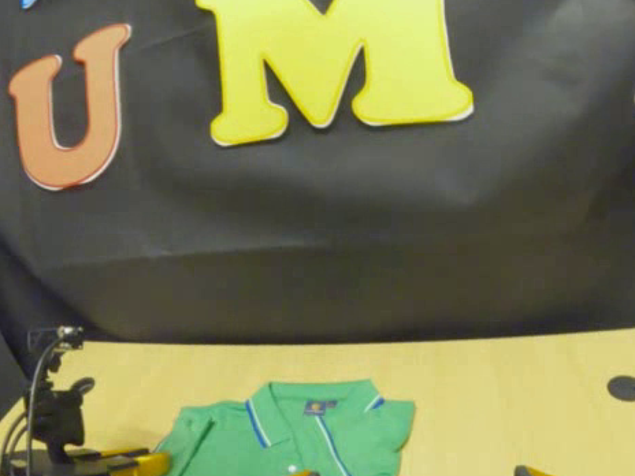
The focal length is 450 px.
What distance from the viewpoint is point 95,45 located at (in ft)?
2.045

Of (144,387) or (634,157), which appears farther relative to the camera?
(144,387)

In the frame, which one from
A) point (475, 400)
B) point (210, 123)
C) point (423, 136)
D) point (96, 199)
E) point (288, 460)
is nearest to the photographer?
point (288, 460)

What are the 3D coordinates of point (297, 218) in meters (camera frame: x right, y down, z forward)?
(-0.029, -0.032, 0.625)

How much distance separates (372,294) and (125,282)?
441 millimetres

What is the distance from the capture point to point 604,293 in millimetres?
556

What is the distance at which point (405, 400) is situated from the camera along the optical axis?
1.702 ft

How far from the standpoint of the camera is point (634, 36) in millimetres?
415

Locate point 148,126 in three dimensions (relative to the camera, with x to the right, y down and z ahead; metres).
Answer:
(-0.271, -0.202, 0.641)

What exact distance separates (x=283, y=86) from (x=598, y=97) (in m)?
0.417

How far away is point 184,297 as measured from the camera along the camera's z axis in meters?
0.721

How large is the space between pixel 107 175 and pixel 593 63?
0.745 m

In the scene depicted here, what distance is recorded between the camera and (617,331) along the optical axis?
561 millimetres

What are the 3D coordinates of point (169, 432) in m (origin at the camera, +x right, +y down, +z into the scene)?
(-0.215, 0.283, 0.519)

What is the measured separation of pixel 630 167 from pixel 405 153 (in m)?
0.309

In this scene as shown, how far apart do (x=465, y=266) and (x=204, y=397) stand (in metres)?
0.440

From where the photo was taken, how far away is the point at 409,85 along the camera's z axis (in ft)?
1.753

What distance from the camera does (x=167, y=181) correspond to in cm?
65.8

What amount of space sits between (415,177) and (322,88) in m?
0.186

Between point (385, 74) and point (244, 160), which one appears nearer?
point (385, 74)

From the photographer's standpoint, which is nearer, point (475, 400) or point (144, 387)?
point (475, 400)

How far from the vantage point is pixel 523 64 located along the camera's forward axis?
0.486m

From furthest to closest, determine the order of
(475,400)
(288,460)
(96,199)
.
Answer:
(96,199), (475,400), (288,460)
